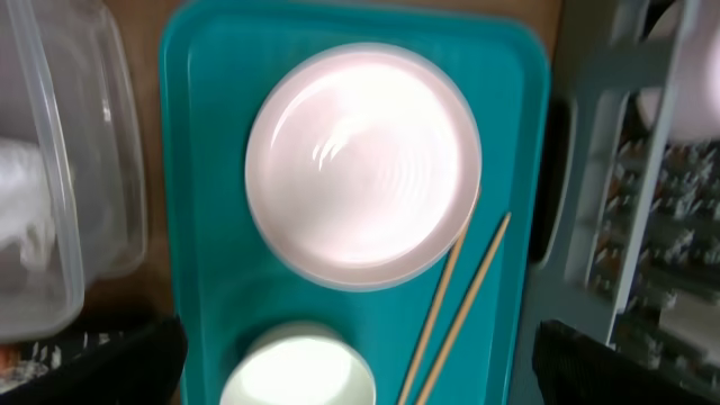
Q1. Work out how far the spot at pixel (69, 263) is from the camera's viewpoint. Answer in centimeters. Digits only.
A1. 17.1

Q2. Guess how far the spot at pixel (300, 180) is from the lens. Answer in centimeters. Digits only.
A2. 28.8

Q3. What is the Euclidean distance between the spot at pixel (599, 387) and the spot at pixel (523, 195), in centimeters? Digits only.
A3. 28.0

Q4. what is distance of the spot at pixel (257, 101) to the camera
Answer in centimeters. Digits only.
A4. 27.2

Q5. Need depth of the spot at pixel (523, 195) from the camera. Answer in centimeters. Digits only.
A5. 32.9

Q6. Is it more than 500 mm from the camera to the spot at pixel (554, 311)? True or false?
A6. False.

